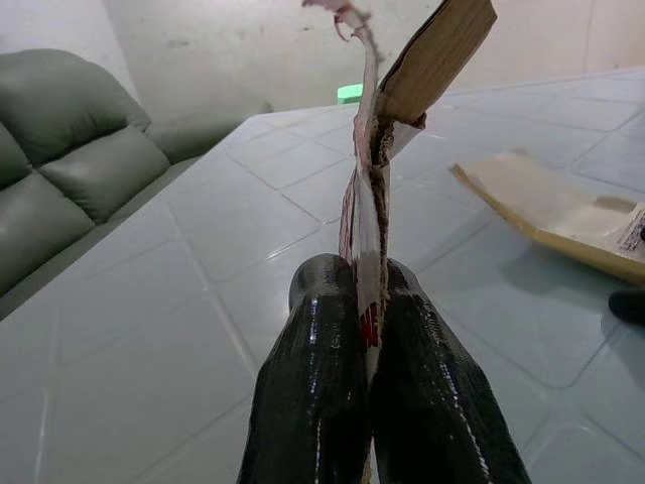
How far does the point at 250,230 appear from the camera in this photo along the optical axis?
1.227 ft

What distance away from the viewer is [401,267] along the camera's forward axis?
0.09 meters

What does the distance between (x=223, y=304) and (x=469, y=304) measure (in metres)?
0.16

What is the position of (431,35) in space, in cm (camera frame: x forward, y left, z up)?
(6.6, -1.7, 3.4)

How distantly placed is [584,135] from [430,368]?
19.06 inches

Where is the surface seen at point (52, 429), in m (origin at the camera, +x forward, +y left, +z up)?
(0.205, 0.137, -0.093)

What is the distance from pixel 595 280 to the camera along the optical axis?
239mm

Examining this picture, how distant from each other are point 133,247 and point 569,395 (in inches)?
13.99

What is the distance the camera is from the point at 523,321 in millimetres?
220

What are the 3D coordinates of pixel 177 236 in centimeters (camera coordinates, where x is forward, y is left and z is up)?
(38.8, 14.0, 0.7)

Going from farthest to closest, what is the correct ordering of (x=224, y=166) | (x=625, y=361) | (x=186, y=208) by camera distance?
(x=224, y=166) > (x=186, y=208) > (x=625, y=361)

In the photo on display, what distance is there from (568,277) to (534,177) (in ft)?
0.40

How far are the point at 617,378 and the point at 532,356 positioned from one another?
34 mm

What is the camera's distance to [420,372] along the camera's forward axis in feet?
0.20

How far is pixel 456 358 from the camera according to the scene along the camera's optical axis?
6.3 cm

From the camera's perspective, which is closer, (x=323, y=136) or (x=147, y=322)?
(x=147, y=322)

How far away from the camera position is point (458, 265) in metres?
0.27

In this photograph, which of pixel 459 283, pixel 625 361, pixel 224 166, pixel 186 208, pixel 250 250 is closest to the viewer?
pixel 625 361

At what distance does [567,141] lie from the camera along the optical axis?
0.43 m

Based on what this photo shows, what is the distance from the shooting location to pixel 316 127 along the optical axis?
67.9cm

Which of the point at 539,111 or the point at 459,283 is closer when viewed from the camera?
the point at 459,283

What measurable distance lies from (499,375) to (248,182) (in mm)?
376

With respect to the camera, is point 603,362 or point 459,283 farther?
point 459,283
